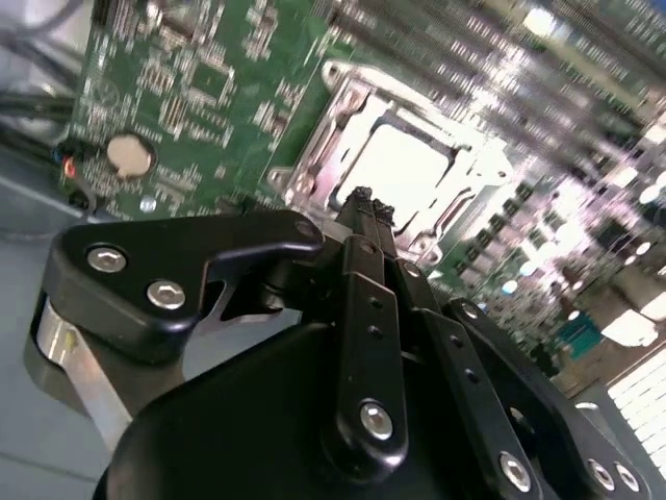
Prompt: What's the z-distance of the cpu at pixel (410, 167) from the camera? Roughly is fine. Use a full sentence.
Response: In camera coordinates, the cpu at pixel (410, 167) has a depth of 19 cm.

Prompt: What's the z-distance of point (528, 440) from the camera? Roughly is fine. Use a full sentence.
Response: In camera coordinates, point (528, 440) has a depth of 9 cm.

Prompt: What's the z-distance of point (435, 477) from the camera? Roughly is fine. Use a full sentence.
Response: In camera coordinates, point (435, 477) has a depth of 7 cm.

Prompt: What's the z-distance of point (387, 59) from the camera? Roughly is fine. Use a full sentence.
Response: In camera coordinates, point (387, 59) has a depth of 17 cm.

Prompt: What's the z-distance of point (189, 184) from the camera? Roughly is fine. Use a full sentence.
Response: In camera coordinates, point (189, 184) has a depth of 21 cm.

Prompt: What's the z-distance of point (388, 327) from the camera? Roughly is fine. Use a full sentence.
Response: In camera coordinates, point (388, 327) has a depth of 9 cm.

